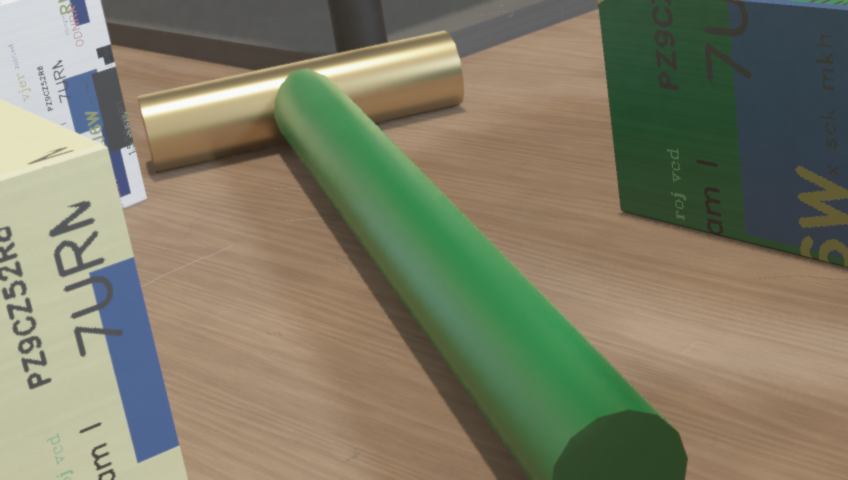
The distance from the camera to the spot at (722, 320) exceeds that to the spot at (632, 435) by 8.2 cm.
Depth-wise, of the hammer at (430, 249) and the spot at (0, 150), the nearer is the spot at (0, 150).
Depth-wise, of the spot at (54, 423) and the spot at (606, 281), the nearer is the spot at (54, 423).
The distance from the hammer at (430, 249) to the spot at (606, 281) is 5.3 cm.
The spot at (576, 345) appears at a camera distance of 26.5 cm.
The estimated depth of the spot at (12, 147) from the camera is 25.3 cm.
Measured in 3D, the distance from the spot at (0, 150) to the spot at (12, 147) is 0.2 cm.
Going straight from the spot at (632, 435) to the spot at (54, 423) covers 10.0 cm.
